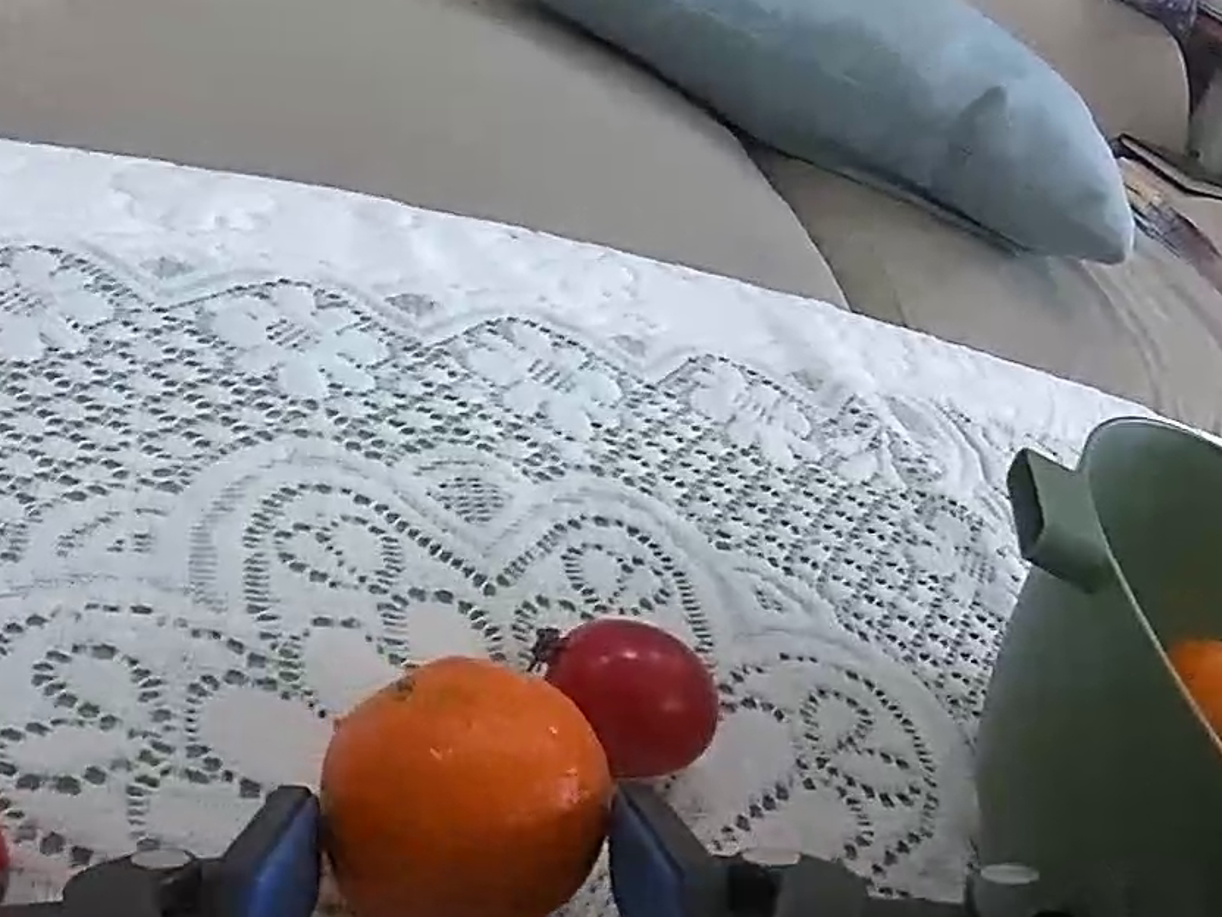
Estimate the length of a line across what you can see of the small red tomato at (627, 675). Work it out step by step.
Physical size ≈ 3.4 cm
Opposite edges: (589, 623), (691, 763)
Size in the image = √((691 − 589)² + (763 − 623)²) = 173 px
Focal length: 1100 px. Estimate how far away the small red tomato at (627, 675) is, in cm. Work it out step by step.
Distance = focal length × physical size / size in the image = 1100 × 3.4 / 173 = 21.6 cm
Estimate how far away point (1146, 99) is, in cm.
123.9
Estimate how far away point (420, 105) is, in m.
0.478
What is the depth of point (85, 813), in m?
0.170
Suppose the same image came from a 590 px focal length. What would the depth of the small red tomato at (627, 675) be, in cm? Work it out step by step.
Distance = focal length × physical size / size in the image = 590 × 3.4 / 173 = 11.6 cm
